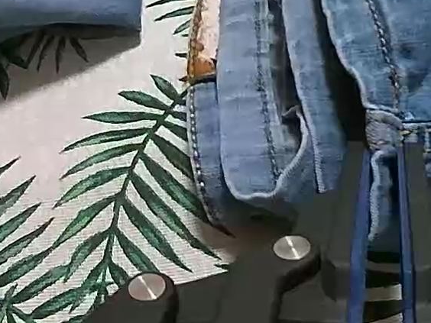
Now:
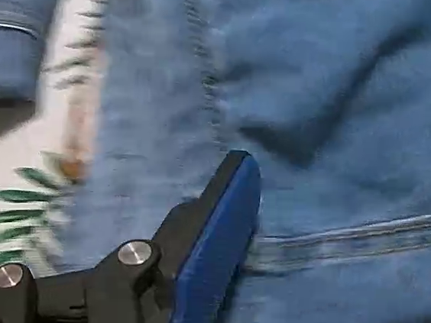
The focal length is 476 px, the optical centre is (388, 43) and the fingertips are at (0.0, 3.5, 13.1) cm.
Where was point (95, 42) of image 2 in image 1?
out of view
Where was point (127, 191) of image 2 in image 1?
[268, 85]
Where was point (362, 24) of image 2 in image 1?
out of view
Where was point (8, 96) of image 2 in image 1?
[111, 22]
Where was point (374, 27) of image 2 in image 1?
out of view
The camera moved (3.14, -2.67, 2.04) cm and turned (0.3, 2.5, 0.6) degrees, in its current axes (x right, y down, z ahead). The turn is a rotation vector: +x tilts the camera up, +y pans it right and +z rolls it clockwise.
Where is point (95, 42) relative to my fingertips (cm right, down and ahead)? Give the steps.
In image 1: out of view, so can't triangulate
Estimated depth ≈ 18.4 cm
Right of the camera ≈ -13.2 cm
Down from the camera ≈ -0.1 cm
From the fingertips = (right, down, depth) - fingertips = (-13.2, -0.1, 18.4) - (0.0, 3.5, 13.1) = (-13.2, -3.6, 5.3) cm
Would the fingertips close on that exact spot? no
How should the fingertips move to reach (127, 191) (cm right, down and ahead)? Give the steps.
In image 1: (268, 85)
Lens distortion: too large to triangulate
Estimated depth ≈ 11.0 cm
Right of the camera ≈ -7.1 cm
Down from the camera ≈ 4.0 cm
From the fingertips = (right, down, depth) - fingertips = (-7.1, 4.0, 11.0) - (0.0, 3.5, 13.1) = (-7.1, 0.5, -2.1) cm
Would the fingertips close on that exact spot? no
